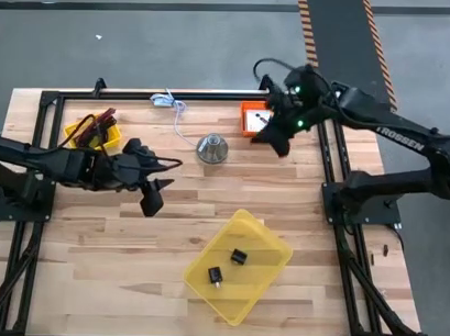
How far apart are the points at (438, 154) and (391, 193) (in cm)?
20.4
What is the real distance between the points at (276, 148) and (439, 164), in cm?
30.3
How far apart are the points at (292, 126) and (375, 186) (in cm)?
26.3
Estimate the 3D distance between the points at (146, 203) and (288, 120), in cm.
37.4
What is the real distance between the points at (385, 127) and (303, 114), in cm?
16.5
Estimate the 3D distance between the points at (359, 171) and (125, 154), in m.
0.618
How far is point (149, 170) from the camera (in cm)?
76.1
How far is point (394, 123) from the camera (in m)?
0.683
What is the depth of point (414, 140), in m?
0.668
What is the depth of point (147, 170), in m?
0.759
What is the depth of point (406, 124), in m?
0.679
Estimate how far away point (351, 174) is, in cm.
93.6
